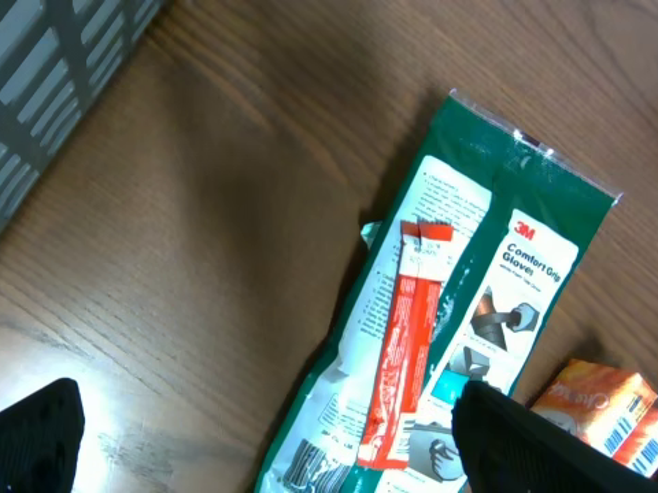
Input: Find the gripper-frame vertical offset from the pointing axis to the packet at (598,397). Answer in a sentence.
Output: In the tool frame, the vertical correction needed to align with the packet at (598,397) is 14.5 cm down.
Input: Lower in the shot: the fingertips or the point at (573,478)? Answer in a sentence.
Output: The point at (573,478) is lower in the shot.
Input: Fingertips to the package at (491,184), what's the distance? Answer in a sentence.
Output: The distance separating the package at (491,184) from the fingertips is 24.0 cm.
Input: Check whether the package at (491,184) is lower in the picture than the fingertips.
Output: No.
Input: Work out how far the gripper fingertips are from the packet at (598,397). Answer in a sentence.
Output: The separation between the fingertips and the packet at (598,397) measures 30.2 cm.
